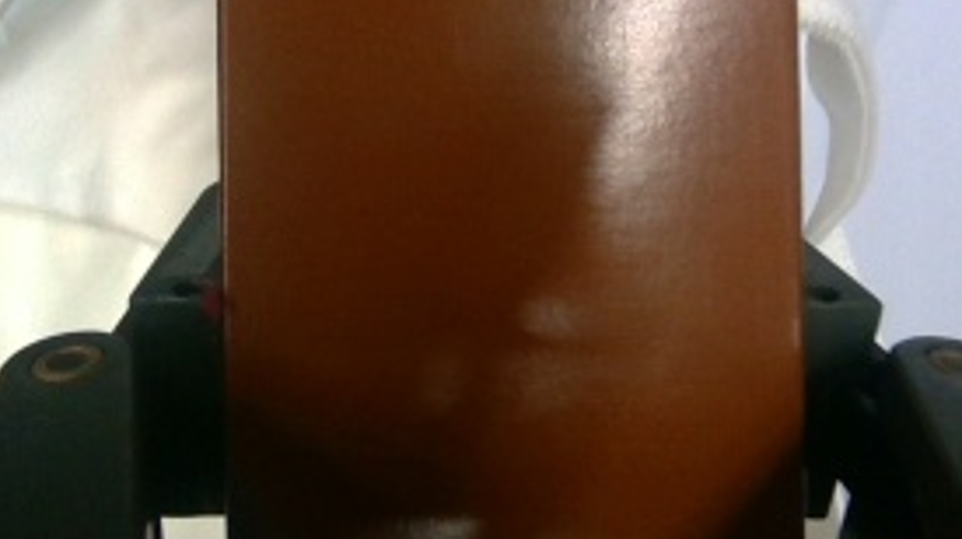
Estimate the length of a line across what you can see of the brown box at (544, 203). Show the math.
True size ≈ 5.5 cm
Edge pixels: (225, 203), (799, 203)
Apparent size = 799 − 225 = 574 px
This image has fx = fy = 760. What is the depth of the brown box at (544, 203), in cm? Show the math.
Distance = focal length × true size ÷ apparent size = 760 × 5.5 ÷ 574 = 7.3 cm
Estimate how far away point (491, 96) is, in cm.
7.3
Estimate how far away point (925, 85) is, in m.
0.236
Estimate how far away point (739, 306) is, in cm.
7.2
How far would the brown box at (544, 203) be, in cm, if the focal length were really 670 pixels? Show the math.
Distance = focal length × true size ÷ apparent size = 670 × 5.5 ÷ 574 = 6.4 cm
